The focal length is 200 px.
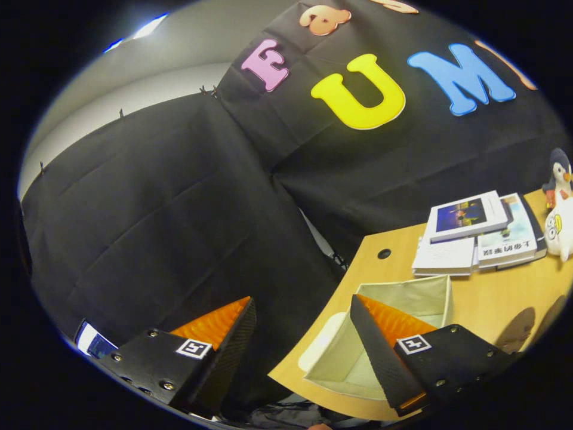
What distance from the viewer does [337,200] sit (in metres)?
0.919

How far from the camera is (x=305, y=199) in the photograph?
1.036 metres

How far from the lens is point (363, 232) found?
921 mm

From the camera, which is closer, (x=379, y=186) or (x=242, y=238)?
(x=379, y=186)

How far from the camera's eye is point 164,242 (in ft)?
2.174

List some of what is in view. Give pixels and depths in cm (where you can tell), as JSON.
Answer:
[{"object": "storage box", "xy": [422, 296], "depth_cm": 27.1}, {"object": "wooden table", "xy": [489, 305]}, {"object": "penguin", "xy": [561, 173]}]

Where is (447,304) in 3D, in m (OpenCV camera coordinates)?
(0.235, 0.151, 0.184)

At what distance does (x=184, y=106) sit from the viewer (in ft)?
2.814

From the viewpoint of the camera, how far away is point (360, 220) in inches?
34.75

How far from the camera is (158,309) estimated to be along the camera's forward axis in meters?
0.550

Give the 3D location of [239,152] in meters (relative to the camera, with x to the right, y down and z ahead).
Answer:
(-0.254, -0.377, 0.969)

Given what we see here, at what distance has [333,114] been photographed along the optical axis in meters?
0.687

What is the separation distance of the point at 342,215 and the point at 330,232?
0.590ft

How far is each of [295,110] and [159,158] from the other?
667mm

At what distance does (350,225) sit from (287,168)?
0.469 metres

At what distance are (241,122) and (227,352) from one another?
1.196 meters

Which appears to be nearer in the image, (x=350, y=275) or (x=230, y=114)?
(x=350, y=275)
